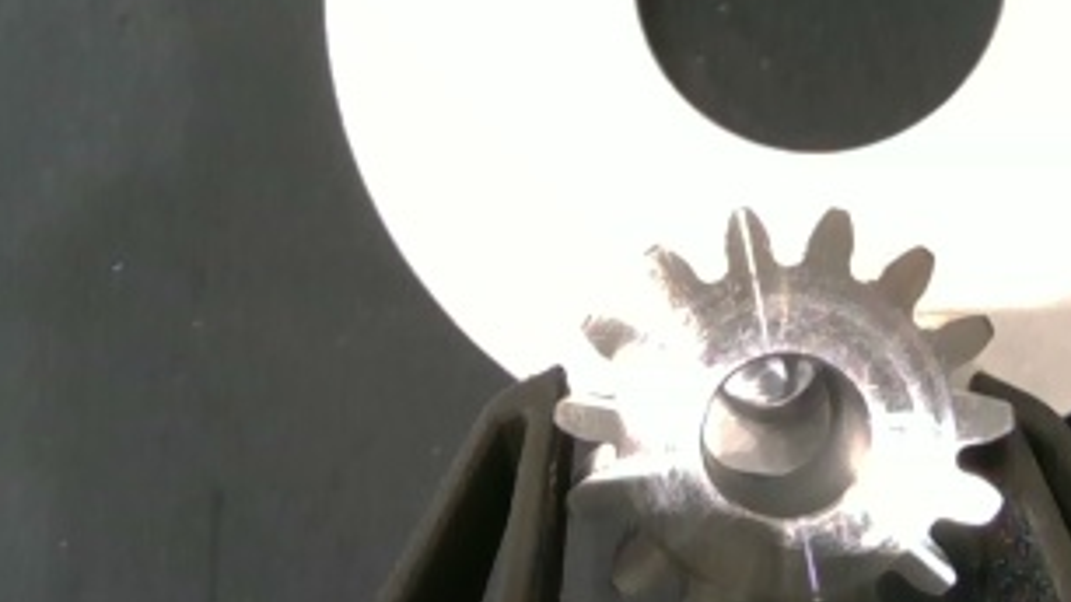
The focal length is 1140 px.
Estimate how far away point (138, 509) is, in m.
0.176
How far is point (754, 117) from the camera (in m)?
0.164
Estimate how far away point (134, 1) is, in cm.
17.2
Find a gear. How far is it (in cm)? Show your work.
Position in the image: (782, 425)
Opposite edges: (594, 468), (972, 392)
Apparent span = sqrt((972 - 594)^2 + (468 - 392)^2) = 386 px
Physical span: about 3.5 cm
Depth = focal length * physical span / apparent span = 1140 * 3.5 / 386 = 10.3 cm
